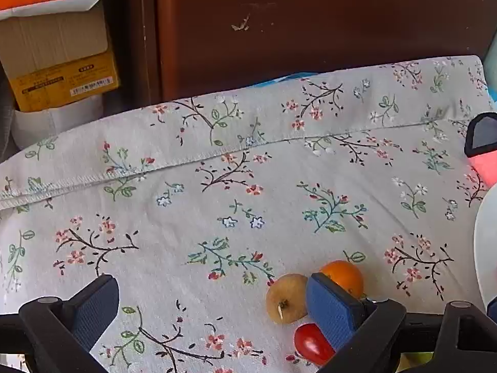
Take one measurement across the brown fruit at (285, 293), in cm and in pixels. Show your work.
Physical size ≈ 2.8 cm
Opposite edges: (285, 324), (286, 274)
Size in the image = sqrt((286 - 285)^2 + (324 - 274)^2) = 50 px
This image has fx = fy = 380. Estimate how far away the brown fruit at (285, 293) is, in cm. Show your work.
Distance from the camera = focal length * physical size / size in the image = 380 * 2.8 / 50 = 21.3 cm
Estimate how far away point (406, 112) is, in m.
0.335
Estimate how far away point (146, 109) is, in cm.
28.6
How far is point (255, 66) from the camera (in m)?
0.319
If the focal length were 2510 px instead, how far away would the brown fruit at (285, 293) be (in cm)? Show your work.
Distance from the camera = focal length * physical size / size in the image = 2510 * 2.8 / 50 = 140.6 cm
